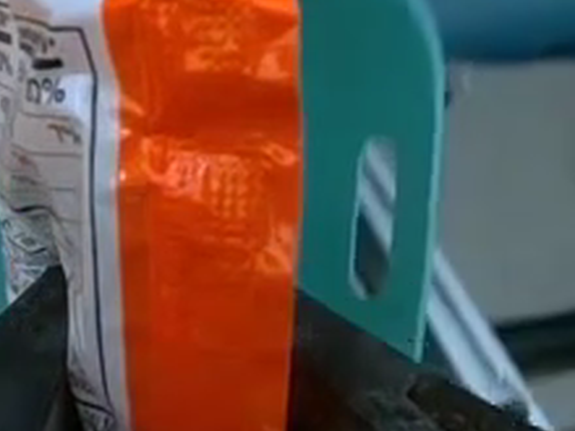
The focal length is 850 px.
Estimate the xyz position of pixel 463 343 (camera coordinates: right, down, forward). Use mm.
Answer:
(48, 36, 266)

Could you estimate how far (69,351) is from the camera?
3.03 inches

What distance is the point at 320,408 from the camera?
0.075 metres

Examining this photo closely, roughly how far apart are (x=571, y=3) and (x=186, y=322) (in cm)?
63.0

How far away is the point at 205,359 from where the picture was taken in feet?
0.235

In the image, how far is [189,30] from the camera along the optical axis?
0.065m

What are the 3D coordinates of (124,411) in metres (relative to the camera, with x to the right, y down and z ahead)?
(-0.014, 0.017, 0.074)

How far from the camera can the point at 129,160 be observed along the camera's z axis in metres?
0.068

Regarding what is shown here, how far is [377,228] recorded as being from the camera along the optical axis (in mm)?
266

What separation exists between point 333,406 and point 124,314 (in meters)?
0.019

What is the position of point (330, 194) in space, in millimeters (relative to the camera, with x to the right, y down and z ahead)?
(12, -7, 272)

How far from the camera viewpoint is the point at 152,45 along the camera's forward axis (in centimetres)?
6.5

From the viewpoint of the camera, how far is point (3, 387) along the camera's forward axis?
0.067 meters

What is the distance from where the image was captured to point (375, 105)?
0.259 m
